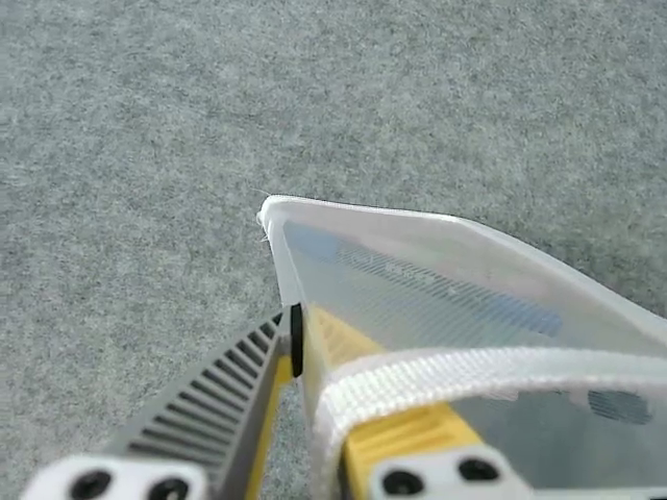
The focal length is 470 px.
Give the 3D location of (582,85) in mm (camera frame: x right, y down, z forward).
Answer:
(180, -111, 329)

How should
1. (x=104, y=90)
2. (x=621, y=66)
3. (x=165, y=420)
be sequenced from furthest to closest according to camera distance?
(x=621, y=66), (x=104, y=90), (x=165, y=420)

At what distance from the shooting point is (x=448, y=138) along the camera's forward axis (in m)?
0.314

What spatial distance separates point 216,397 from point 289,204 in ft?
0.674

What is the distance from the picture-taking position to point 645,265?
30.5cm

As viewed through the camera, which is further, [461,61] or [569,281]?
[461,61]

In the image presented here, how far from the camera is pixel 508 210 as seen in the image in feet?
1.005

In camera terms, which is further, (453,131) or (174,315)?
(453,131)

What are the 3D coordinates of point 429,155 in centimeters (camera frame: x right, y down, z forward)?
(7.1, -5.9, 31.1)

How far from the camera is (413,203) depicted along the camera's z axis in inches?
11.93

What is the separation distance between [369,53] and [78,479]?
31.1 centimetres

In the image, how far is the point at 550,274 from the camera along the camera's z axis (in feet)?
0.963

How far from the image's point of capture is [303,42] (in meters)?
0.321

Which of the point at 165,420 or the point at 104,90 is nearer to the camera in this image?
the point at 165,420

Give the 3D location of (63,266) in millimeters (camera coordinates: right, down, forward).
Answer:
(-151, 12, 278)

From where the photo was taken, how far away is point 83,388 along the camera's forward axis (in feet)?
0.871

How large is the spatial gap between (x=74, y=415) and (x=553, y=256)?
0.978 ft

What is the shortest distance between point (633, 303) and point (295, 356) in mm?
268

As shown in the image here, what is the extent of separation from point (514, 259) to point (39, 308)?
28.1 cm

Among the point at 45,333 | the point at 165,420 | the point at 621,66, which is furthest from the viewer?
the point at 621,66

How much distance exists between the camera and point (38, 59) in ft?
1.000

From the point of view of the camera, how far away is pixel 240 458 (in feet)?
0.270
